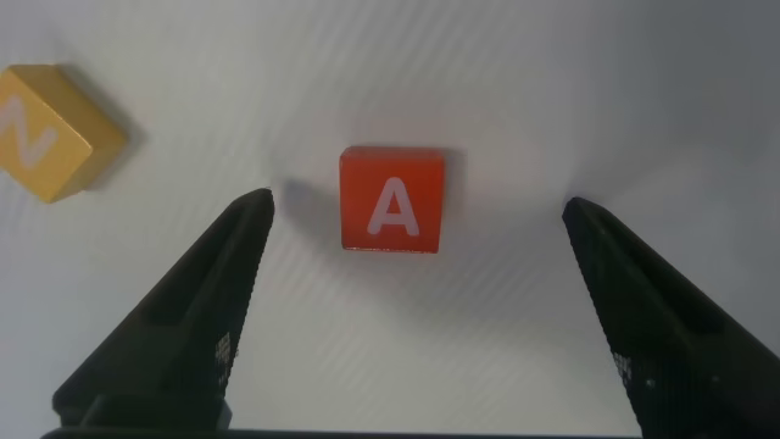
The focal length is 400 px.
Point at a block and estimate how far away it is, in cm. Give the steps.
Position in the image: (391, 177)
Endpoints: (340, 198), (442, 201)
Span in the image = sqrt((442 - 340)**2 + (201 - 198)**2) = 102 px
Physical span ~ 3.0 cm
Depth = focal length * physical span / span in the image = 400 * 3.0 / 102 = 11.8 cm
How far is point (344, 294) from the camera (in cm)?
14.7
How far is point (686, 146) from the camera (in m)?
0.120
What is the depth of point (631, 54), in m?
0.111
